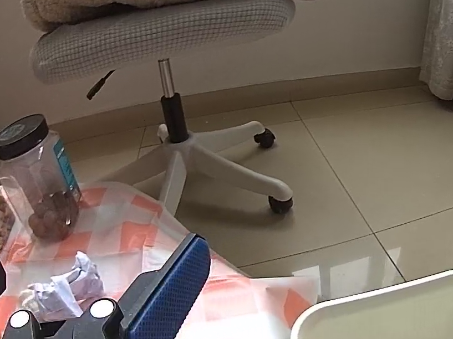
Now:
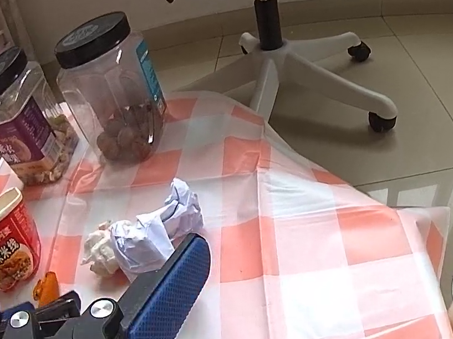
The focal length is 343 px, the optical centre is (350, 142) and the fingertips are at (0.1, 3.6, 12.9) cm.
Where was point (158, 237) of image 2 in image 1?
[65, 293]
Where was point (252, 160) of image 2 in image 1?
[140, 240]
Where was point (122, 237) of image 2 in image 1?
[40, 291]
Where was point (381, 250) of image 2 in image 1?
[233, 309]
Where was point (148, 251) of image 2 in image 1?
[57, 301]
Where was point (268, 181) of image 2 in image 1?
[150, 257]
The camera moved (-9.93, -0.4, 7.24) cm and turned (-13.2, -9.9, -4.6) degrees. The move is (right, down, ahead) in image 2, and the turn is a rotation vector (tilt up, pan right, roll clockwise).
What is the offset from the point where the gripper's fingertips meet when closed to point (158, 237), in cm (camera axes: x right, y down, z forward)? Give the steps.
Match in image 1: (65, 293)
Lens distortion: too large to triangulate
Depth: about 21.3 cm
Right of the camera: about -13.8 cm
Down from the camera: about 6.8 cm
Offset = (right, down, depth) - fingertips = (-13.8, 6.8, 21.3) - (0.1, 3.6, 12.9) = (-13.9, 3.2, 8.4) cm
If I closed now, would that point be between the fingertips? no
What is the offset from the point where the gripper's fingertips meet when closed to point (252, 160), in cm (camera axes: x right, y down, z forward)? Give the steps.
Match in image 1: (140, 240)
Lens distortion: too large to triangulate
Depth: about 34.1 cm
Right of the camera: about -10.1 cm
Down from the camera: about 1.8 cm
Offset = (right, down, depth) - fingertips = (-10.1, 1.8, 34.1) - (0.1, 3.6, 12.9) = (-10.2, -1.8, 21.2) cm
If I closed now, would that point be between the fingertips? no
